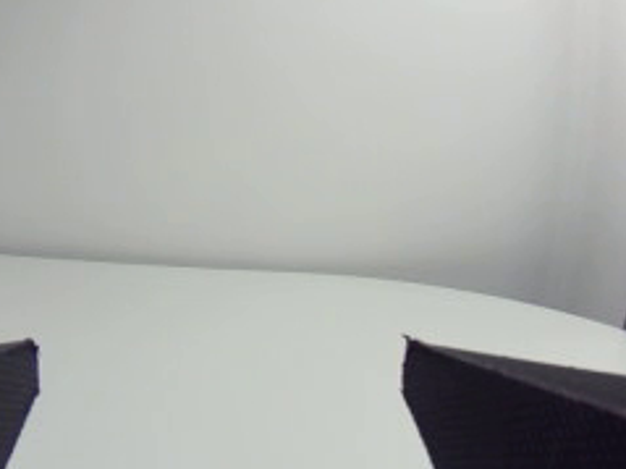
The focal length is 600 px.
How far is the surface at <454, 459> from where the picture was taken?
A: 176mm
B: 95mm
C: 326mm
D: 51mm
B: 95mm
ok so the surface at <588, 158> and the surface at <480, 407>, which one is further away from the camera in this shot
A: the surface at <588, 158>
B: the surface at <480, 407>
A: the surface at <588, 158>
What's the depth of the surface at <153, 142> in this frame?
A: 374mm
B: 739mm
B: 739mm
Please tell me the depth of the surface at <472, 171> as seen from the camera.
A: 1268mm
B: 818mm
B: 818mm
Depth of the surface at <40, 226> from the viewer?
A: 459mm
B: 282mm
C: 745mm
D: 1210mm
C: 745mm
